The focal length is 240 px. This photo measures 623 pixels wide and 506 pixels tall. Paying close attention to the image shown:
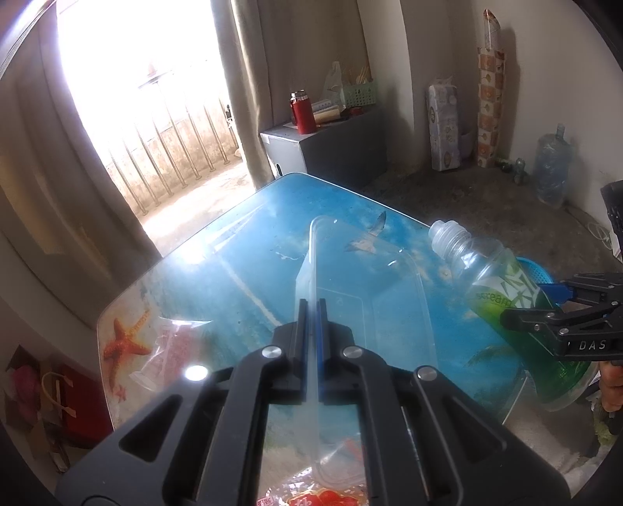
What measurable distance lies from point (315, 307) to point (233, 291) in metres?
0.258

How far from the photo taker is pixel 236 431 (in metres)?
0.044

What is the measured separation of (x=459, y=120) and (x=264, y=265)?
1.512 m

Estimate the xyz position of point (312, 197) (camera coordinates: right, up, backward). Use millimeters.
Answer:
(-2, 96, -454)

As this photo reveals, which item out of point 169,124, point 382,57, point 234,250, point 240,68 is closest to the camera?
point 234,250

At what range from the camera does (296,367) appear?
7.5 cm

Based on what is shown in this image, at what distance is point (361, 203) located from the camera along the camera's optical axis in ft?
1.357

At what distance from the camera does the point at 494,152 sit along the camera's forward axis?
1.146 m

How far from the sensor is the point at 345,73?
1.006 meters

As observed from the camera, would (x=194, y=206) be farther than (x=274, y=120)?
Yes

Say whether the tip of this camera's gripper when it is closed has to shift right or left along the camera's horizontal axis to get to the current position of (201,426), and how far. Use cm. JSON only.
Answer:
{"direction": "left", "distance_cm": 3.2}

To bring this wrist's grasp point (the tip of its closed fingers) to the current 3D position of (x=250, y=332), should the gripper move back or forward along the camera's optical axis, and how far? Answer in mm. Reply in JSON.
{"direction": "forward", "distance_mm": 150}

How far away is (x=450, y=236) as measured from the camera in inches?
8.13

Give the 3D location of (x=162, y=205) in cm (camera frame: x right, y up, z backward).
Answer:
(-133.1, 37.6, -179.0)

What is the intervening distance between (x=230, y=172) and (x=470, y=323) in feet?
6.567

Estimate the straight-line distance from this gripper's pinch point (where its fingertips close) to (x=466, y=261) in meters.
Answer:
0.143

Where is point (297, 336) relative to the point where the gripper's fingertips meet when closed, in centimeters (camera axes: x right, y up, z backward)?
(-0.6, 0.0, 4.1)

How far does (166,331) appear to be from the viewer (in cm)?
29.5

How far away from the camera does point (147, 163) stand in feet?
5.216

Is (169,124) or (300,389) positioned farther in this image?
(169,124)

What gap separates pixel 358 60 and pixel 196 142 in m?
1.492

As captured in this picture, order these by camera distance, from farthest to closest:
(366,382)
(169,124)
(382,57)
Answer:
(169,124) → (382,57) → (366,382)

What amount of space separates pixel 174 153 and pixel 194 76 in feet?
2.284

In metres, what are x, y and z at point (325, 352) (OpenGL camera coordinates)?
(0.004, -0.037, -0.079)

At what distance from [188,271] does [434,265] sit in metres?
0.395

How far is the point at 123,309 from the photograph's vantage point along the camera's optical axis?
347 millimetres

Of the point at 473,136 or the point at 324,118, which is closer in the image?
the point at 324,118
